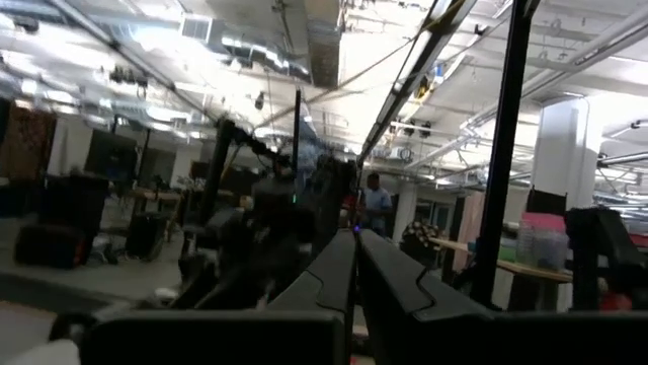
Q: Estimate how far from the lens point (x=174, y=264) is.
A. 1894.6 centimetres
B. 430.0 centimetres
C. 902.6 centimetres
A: B. 430.0 centimetres
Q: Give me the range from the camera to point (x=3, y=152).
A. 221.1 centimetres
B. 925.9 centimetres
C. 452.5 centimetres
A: C. 452.5 centimetres
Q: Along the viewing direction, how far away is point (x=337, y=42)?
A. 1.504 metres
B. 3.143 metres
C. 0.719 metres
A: B. 3.143 metres
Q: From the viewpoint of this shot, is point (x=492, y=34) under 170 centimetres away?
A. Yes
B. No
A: B. No
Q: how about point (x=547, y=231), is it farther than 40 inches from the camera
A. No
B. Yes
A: B. Yes
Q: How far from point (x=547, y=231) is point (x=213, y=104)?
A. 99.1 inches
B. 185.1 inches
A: B. 185.1 inches
